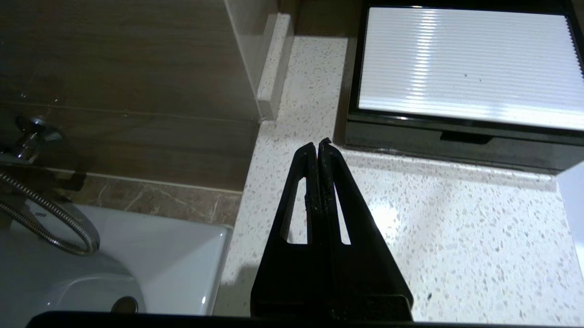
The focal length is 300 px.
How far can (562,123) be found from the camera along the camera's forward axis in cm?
25.0

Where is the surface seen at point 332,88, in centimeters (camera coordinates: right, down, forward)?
(5.2, -10.2, 37.6)

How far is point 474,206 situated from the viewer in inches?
11.48

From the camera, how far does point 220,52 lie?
0.277 meters

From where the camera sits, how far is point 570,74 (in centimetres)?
27.5

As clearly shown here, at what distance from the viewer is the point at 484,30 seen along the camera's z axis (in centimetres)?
31.7

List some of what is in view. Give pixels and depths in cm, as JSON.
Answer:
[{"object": "box", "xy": [465, 68], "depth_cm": 29.2}]

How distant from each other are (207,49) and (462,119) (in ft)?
0.791

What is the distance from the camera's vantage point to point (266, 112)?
0.348 metres

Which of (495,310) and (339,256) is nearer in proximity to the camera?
(339,256)

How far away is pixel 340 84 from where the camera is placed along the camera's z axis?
37.7 centimetres

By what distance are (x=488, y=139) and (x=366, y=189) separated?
122mm

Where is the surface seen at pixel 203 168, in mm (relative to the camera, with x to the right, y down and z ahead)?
(-150, 1, 507)

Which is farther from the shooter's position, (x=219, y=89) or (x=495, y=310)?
(x=219, y=89)

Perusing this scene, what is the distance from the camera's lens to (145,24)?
0.264 m

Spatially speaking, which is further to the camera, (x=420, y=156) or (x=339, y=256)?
(x=420, y=156)

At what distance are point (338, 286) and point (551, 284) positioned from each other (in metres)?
0.287

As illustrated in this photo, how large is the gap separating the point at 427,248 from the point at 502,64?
19.7 centimetres
